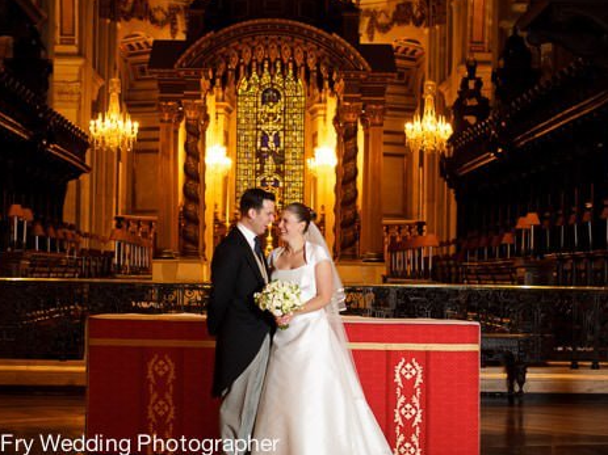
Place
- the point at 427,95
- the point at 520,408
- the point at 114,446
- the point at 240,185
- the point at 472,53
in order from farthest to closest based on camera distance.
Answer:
the point at 240,185 > the point at 472,53 > the point at 427,95 > the point at 520,408 > the point at 114,446

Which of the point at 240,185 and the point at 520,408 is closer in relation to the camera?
the point at 520,408

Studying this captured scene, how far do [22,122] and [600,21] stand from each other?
11.5m

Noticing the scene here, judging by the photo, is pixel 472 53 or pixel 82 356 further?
pixel 472 53

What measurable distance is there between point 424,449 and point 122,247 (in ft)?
60.1

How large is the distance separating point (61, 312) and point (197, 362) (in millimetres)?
4208

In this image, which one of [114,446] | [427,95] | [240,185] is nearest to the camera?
[114,446]

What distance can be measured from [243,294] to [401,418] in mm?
1758

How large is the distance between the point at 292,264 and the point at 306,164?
3211cm

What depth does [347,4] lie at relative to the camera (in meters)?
29.5

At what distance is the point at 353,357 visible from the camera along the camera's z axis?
26.7 feet

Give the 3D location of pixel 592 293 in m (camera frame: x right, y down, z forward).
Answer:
(2.74, 0.62, 11.95)

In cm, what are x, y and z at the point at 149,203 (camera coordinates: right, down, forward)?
(-529, -81, 4278)

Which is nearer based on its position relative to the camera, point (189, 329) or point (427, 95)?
point (189, 329)

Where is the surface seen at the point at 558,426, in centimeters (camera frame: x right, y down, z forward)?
(197, 154, 975)

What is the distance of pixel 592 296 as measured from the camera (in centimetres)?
1196

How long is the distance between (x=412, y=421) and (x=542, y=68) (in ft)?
62.9

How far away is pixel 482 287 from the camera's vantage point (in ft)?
38.6

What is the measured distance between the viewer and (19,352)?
477 inches

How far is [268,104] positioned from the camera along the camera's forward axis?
39.8 m

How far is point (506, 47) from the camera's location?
2476cm

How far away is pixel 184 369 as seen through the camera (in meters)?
8.22

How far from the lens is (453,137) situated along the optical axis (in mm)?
28614
